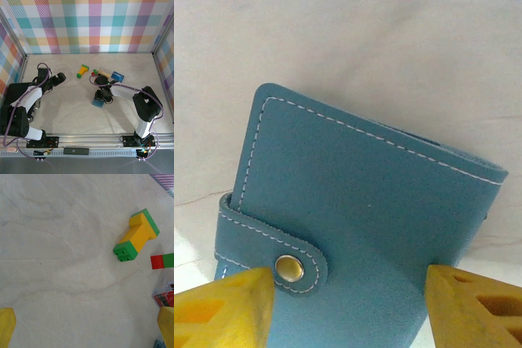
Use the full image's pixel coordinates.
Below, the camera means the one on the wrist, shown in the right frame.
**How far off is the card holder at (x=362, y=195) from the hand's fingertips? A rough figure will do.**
1in

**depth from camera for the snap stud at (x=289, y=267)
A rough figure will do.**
4in

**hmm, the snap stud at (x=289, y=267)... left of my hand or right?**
left

